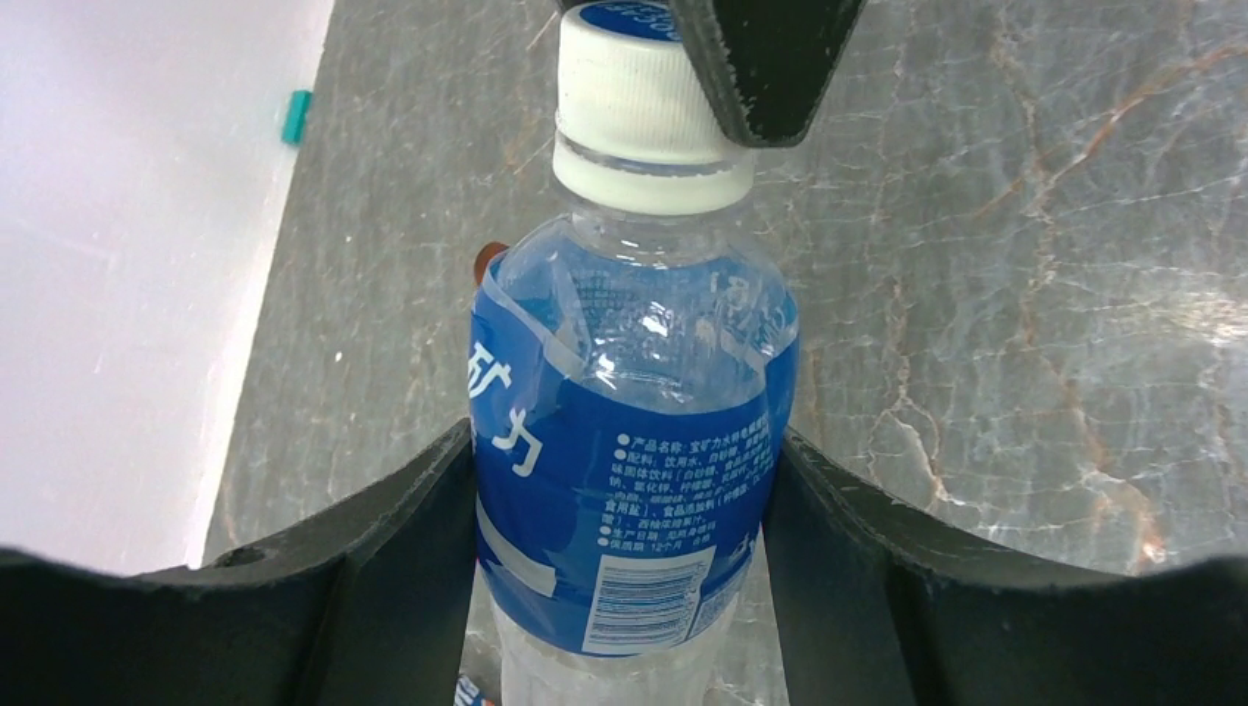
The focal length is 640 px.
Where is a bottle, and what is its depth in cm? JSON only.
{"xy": [635, 341], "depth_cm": 9.7}
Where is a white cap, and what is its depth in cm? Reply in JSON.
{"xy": [635, 116], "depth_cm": 8.4}
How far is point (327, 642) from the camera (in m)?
0.07
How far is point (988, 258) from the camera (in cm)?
25.0
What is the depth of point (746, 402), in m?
0.10
